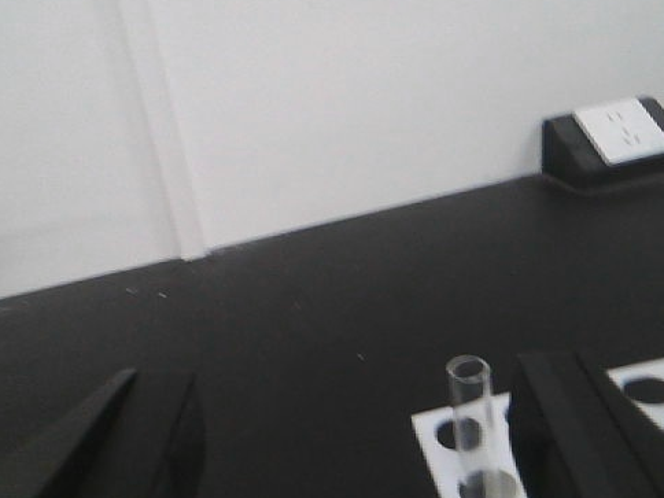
Q1. Which is nearest the camera out of the surface at x=568, y=158 and the surface at x=456, y=350?
A1. the surface at x=456, y=350

Q2. Work out which of the surface at x=240, y=121 and the surface at x=377, y=486 is closer to the camera.
A2. the surface at x=377, y=486

Q3. Give the depth of the surface at x=218, y=24 relative to the camera. A rough figure will do.
A3. 67 cm

Q4. How far off is the surface at x=137, y=3 from whoever took this picture? A rough figure will do.
A4. 64 cm

Q5. Need depth of the surface at x=431, y=183 from the camera. A rough figure will do.
A5. 80 cm

Q6. What is the Euclidean distance between the surface at x=218, y=24 and the surface at x=431, y=183? A rough figure will do.
A6. 30 cm

